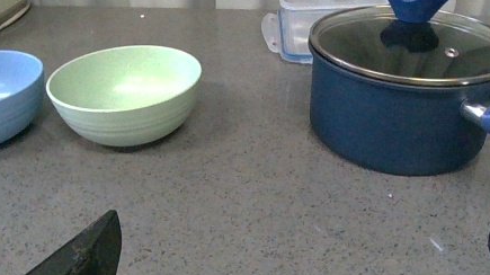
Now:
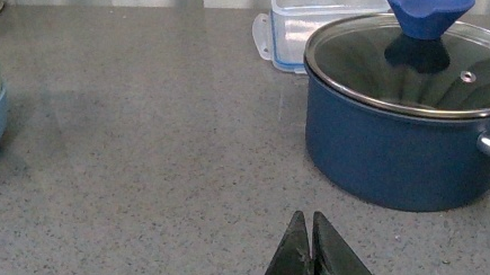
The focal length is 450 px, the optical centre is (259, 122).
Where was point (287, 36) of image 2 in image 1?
[294, 31]
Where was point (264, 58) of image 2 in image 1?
[272, 50]
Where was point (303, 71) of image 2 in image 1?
[308, 60]
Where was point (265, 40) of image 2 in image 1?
[273, 35]
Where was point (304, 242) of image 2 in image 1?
on the gripper
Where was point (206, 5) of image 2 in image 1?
[218, 6]
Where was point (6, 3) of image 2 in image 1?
[32, 4]
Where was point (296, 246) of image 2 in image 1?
on the gripper
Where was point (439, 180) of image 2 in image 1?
[428, 145]
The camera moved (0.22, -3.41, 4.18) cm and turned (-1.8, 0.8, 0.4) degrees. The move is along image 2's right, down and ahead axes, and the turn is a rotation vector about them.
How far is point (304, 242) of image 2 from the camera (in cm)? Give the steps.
Same point in image 1: it moves with the camera, so can't triangulate
Estimated depth ≈ 8.7 cm
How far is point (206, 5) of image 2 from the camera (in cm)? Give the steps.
Same point in image 1: (218, 6)
Lens distortion: small
With the camera's turn undone = (218, 6) rotated by (1.8, -0.8, -0.4) degrees = (210, -9)
Parallax in y = -9 - 5 = -14 px
Pixels from centre = -9 - 122 = -131 px
Depth = (focal length × move down - pixels from centre × move ahead) / parallax = (450 × (-3.41) - (-131) × 4.18) / (-14) = (-1534.5 - (-547.58)) / (-14) = -986.92 / (-14) = 70.5 cm
